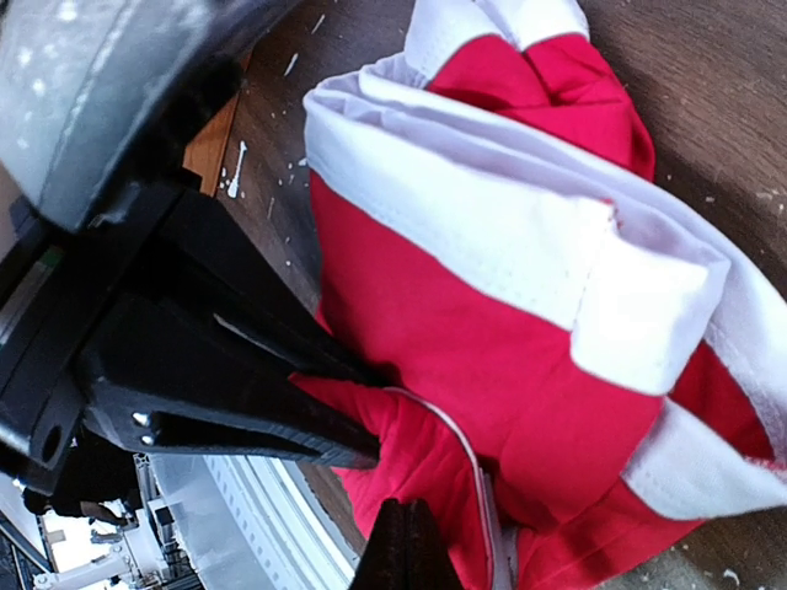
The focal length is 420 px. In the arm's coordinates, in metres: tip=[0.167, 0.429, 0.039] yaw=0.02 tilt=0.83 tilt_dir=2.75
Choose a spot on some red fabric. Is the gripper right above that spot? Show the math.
Red fabric: at (556, 430)
Spot straight below the gripper: (475, 472)
Offset right in the picture ≈ 0.034 m
Offset up in the picture ≈ 0.032 m
Picture right, in the arm's axes = (cos(yaw), sin(yaw)) = (cos(0.02), sin(0.02)) = (1.000, 0.020)
Picture up, in the arm's axes = (-sin(yaw), cos(yaw)) = (-0.020, 1.000)
Move = offset right × picture right + offset up × picture up = 0.034 × (1.000, 0.020) + 0.032 × (-0.020, 1.000) = (0.033, 0.033) m
New position = tip + move = (0.167, 0.429) + (0.033, 0.033) = (0.200, 0.462) m
Length of the move = √(0.033² + 0.033²) = 0.047 m
Lined up (within 0.02 m)? 0.047 ≥ 0.02, so no
